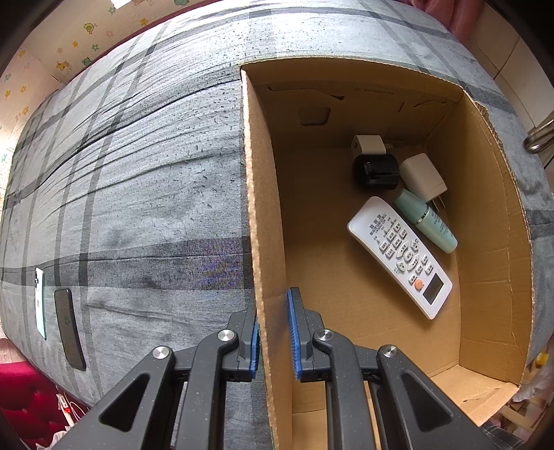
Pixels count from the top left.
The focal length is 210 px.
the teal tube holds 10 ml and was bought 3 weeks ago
farther from camera: the remote at column 398, row 256 or the cardboard box at column 262, row 193?
the remote

What's the camera's distance to the spot at pixel column 345, row 89? Report lengths in inches. Roughly is fine.
approximately 5 in

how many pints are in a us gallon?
8 pints

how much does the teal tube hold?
10 ml

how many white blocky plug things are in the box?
two

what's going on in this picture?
a black gripper is reaching over an open cardboard box holding a white remote, a teal tube and a few small plug-like blocks, all on a grey plaid surface.

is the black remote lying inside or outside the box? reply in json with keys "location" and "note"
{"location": "inside the box", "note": "the remote is white, not black"}

